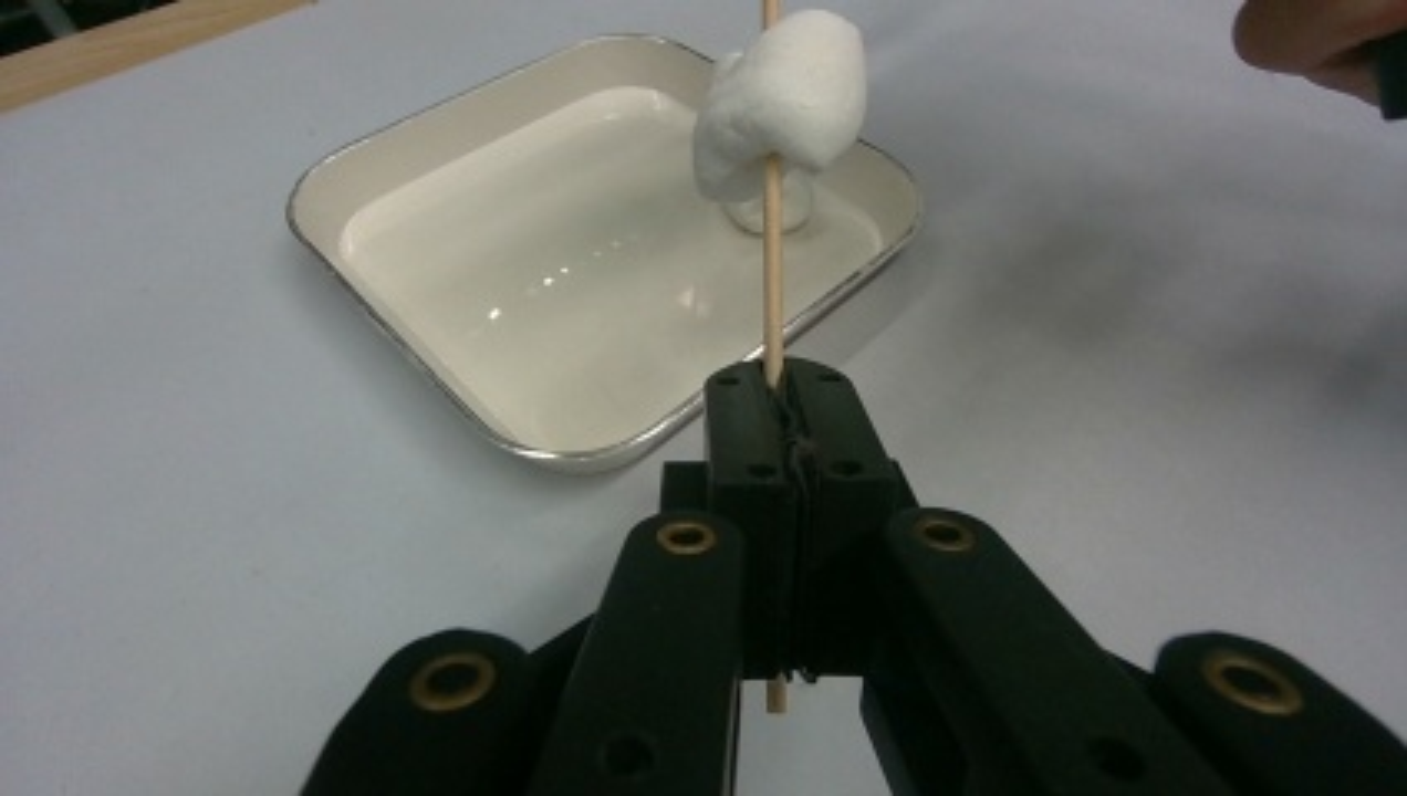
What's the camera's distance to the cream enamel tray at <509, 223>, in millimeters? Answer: 234 mm
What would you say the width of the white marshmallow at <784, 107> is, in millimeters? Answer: 21 mm
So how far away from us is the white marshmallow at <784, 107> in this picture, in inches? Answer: 4.5 in
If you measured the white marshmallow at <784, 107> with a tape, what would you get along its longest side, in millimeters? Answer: 32 mm
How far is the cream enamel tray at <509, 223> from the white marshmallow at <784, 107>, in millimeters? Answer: 143 mm
